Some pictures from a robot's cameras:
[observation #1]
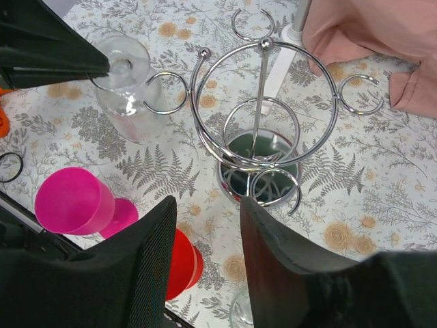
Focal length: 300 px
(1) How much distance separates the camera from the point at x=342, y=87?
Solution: About 54.3 centimetres.
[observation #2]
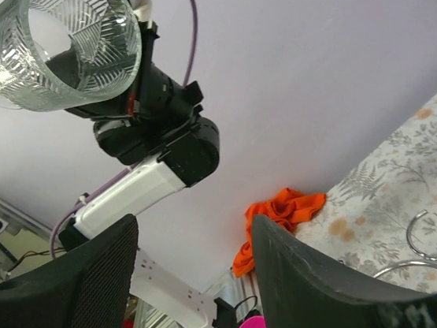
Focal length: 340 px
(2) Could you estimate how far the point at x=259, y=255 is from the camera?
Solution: 13.2 centimetres from the camera.
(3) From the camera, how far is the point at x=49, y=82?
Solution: 17.0 centimetres or so.
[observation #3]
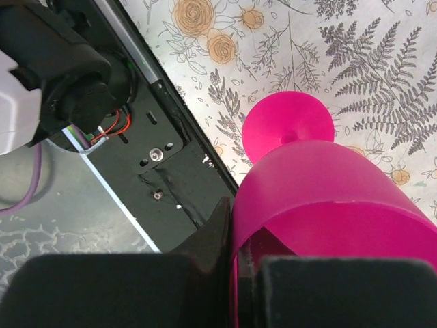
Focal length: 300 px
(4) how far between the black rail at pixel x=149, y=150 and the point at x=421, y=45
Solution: Roughly 28.7 centimetres in a straight line.
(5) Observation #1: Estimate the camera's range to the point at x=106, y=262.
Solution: I'd estimate 6.9 centimetres.
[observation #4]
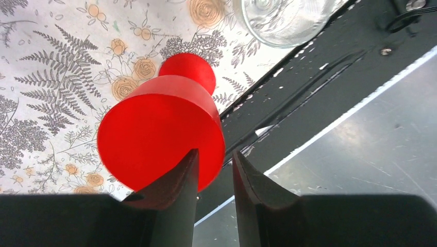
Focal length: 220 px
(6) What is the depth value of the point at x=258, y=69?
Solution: I'd estimate 28.9 centimetres.
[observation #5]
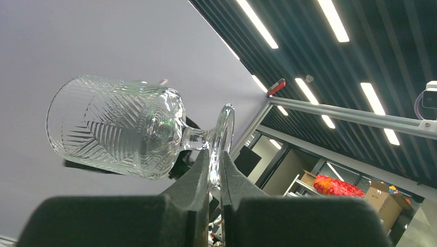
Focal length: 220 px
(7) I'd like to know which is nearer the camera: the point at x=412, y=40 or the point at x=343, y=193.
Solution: That's the point at x=412, y=40.
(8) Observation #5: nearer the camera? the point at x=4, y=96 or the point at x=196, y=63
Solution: The point at x=4, y=96, it seems.
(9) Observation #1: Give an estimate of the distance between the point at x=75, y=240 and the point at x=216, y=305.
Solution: It's about 26.5 centimetres.
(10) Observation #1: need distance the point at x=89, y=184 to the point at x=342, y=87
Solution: Looks like 45.8 centimetres.
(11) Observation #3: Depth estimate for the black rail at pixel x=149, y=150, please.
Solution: 32.7 centimetres or so.
